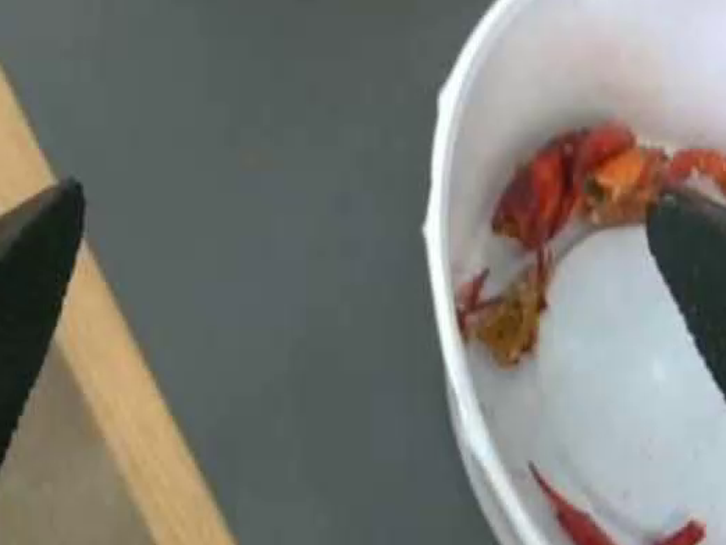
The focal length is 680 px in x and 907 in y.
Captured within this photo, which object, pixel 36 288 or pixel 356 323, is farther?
pixel 356 323

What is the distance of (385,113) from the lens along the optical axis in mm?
349

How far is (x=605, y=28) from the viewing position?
29.6cm

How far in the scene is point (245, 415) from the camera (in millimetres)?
292

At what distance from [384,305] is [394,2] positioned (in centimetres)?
13.9

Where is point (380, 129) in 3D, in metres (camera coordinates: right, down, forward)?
(0.008, -0.055, 0.345)

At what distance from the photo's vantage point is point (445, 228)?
22.8cm

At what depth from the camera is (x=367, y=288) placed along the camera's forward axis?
315mm

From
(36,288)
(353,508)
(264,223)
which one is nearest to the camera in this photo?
(36,288)

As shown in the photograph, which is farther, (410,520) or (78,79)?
(78,79)

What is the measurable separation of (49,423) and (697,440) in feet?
3.227

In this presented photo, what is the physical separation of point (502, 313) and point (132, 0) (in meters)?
0.234

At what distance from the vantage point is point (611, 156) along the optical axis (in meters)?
0.322

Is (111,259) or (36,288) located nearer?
(36,288)

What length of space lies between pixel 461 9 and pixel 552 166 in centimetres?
10.4

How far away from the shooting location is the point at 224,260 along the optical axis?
1.029 feet

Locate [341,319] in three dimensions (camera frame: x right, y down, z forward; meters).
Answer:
(-0.010, 0.015, 0.310)

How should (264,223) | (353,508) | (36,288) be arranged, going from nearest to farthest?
(36,288) < (353,508) < (264,223)

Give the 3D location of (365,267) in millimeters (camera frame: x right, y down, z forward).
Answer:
(0, -2, 319)

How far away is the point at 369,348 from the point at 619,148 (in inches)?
5.37

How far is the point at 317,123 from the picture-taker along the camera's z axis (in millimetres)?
343

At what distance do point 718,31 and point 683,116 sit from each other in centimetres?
3.5

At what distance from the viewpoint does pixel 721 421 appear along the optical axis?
1.008ft
